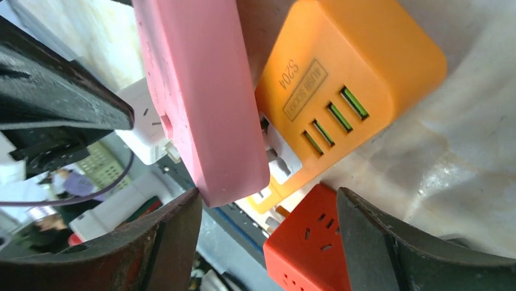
Input: Suppose the image is a map with north at the top. Is the red block at pixel (x=303, y=249) north of the orange charger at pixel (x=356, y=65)?
Output: no
Input: With the gripper at the image centre, which of its sides is more likely to bump the orange charger, left or right?
Output: right
Input: If someone blew on the orange charger from the side facing the middle of the photo, which way would it drift in the image, right or left?
Output: right
Input: If something moved straight from the lens to each object at the same pace, which trip, to the orange charger or the red block at pixel (x=303, y=249), would be slower?
Output: the red block
